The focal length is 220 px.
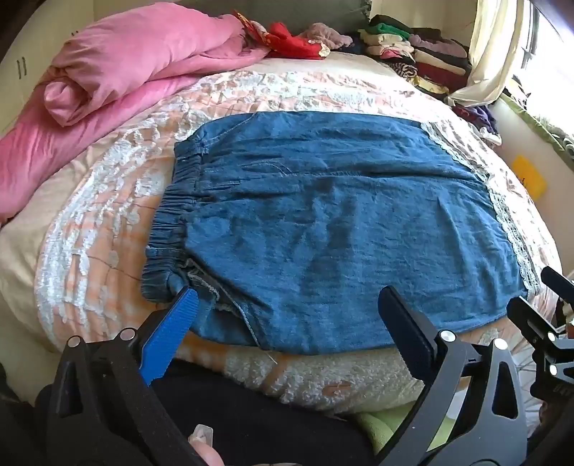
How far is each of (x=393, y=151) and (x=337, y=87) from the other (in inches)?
13.30

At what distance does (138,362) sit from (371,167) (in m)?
0.270

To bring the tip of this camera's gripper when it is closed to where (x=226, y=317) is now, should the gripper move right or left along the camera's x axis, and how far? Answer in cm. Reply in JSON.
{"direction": "left", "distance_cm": 4.3}

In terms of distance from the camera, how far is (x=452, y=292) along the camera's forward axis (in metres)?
0.168

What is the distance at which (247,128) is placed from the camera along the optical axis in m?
0.272

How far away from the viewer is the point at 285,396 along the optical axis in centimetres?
15.3

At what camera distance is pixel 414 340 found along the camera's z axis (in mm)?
66

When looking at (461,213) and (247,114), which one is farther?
(247,114)

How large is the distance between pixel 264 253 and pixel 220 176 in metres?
0.094

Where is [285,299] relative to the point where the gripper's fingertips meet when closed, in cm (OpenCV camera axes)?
(0.0, 1.8, 2.8)

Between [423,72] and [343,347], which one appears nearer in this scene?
[343,347]

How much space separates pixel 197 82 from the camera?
508 mm

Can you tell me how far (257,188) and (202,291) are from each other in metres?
0.109

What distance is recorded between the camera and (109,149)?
0.287 metres

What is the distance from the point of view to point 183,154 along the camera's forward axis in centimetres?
24.3

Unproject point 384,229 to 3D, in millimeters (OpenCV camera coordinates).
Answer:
(95, 1, 202)

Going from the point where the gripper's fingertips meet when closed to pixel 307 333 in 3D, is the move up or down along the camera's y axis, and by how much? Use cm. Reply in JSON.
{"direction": "down", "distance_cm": 4.2}

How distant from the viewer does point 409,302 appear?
166 mm

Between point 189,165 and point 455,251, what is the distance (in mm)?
316

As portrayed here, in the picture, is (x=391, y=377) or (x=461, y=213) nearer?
(x=391, y=377)

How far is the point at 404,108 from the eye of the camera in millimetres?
460

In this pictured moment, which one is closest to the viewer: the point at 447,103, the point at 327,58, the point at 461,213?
the point at 461,213

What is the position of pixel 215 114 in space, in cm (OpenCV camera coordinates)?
(-11.9, -19.2, 32.3)

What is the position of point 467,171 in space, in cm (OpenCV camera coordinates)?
(32.1, -10.1, 28.4)

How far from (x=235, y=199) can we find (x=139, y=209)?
0.114m

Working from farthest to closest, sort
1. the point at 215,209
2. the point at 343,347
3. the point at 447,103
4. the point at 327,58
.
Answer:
the point at 447,103 → the point at 327,58 → the point at 215,209 → the point at 343,347

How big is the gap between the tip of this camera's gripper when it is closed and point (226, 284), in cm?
4.6
